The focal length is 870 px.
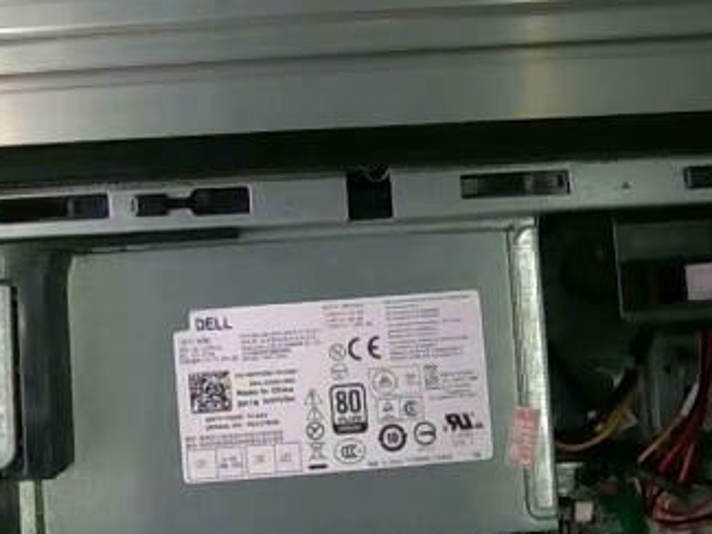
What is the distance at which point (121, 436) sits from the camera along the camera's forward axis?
0.21 m

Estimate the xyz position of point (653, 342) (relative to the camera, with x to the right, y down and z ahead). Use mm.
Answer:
(125, 32, 386)

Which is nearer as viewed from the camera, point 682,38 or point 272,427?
point 272,427

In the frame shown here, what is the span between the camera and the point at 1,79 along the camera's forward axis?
0.36m

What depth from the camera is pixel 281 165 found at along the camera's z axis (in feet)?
0.68

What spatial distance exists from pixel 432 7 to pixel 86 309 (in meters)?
0.25

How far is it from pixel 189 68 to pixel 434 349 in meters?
0.21

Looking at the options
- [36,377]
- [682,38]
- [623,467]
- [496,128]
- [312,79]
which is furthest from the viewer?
[682,38]

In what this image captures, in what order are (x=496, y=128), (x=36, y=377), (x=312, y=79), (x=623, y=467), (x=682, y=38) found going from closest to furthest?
(x=36, y=377), (x=496, y=128), (x=623, y=467), (x=312, y=79), (x=682, y=38)

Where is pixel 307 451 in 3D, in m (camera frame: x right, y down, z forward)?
(-0.012, 0.046, 0.214)

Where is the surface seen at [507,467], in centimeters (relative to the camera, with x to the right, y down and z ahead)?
(3.7, 5.0, 22.3)

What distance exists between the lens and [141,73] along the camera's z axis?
370 millimetres

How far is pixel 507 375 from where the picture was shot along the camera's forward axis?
22.4cm

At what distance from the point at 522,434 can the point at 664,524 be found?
17.0 centimetres

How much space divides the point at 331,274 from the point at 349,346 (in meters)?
0.02

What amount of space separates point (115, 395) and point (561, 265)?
0.23 metres

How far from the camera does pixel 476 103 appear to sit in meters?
0.39

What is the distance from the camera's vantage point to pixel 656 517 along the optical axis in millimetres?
359

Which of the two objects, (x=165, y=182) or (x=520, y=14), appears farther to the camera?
(x=520, y=14)

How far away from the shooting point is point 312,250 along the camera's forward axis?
217mm

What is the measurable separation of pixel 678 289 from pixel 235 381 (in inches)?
4.63

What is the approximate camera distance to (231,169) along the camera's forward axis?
0.20 metres

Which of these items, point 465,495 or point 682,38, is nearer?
point 465,495
